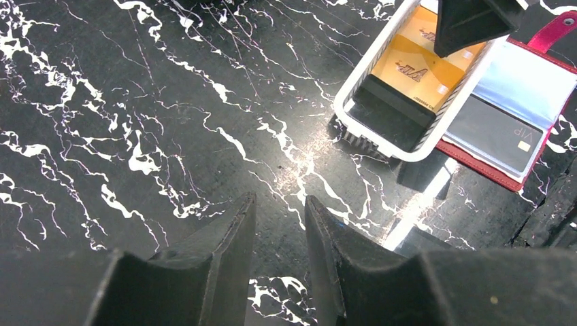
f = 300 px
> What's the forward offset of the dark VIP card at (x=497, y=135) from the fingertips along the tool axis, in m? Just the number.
0.140
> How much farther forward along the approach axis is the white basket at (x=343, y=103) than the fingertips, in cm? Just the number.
15.9
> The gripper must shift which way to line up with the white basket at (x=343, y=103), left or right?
right
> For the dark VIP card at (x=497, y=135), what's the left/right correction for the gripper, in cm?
23.0 to the right
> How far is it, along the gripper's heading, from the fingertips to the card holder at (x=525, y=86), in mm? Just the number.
187
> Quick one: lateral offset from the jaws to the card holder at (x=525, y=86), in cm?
26.7 to the right
